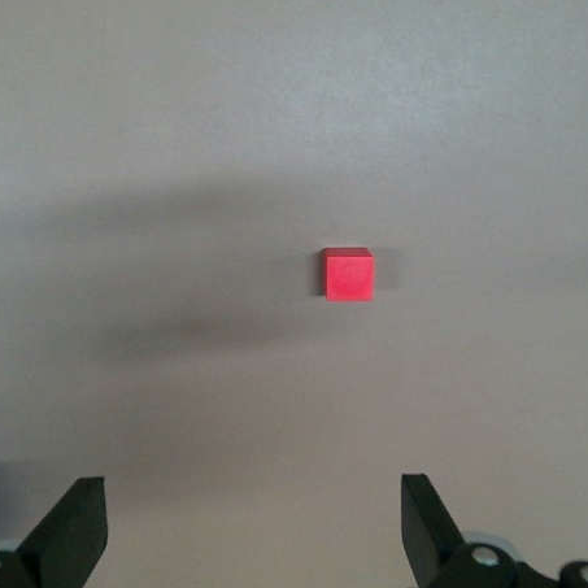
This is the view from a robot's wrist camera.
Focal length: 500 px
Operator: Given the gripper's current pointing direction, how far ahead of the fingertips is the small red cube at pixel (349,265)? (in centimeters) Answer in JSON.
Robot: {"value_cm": 22.9}
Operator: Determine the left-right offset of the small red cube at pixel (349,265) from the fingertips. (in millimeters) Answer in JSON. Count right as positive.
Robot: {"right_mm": 61}
